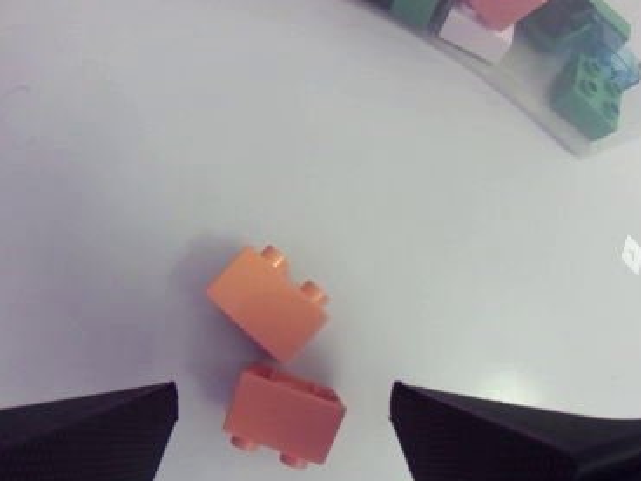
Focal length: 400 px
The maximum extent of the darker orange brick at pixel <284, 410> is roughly 1.2 in.
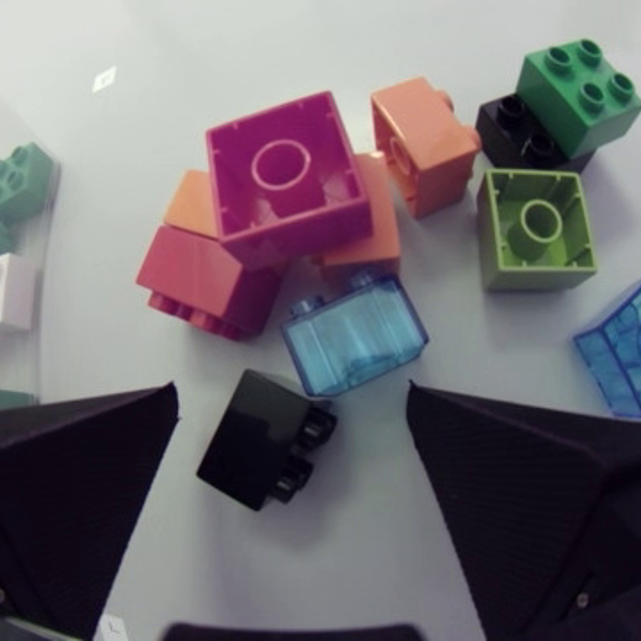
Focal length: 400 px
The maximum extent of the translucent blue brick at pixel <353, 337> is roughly 1.2 in.
